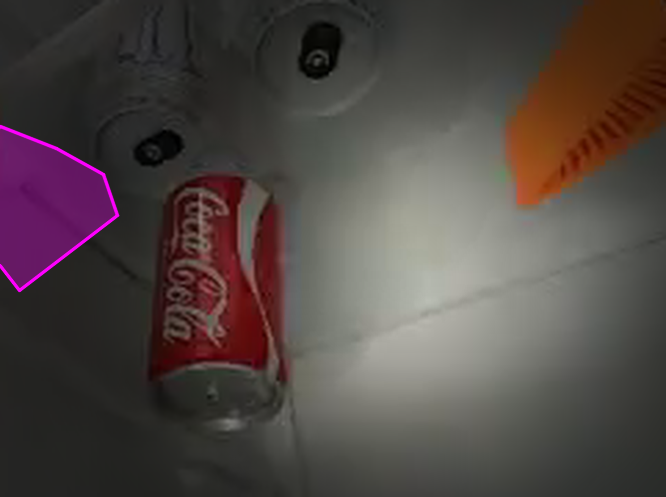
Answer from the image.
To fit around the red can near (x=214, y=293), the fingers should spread 5.3 cm.
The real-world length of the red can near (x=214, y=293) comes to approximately 11.2 cm.
